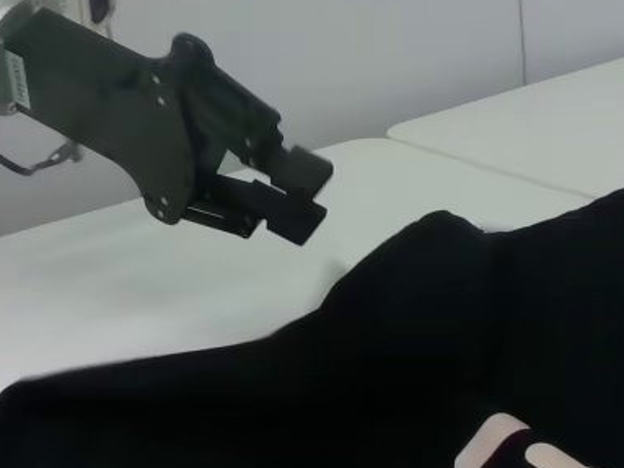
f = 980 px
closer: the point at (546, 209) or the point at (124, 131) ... point at (124, 131)
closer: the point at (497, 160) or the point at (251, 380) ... point at (251, 380)
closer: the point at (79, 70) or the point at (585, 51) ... point at (79, 70)
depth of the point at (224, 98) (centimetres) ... 44.0
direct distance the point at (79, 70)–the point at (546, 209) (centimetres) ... 33.0
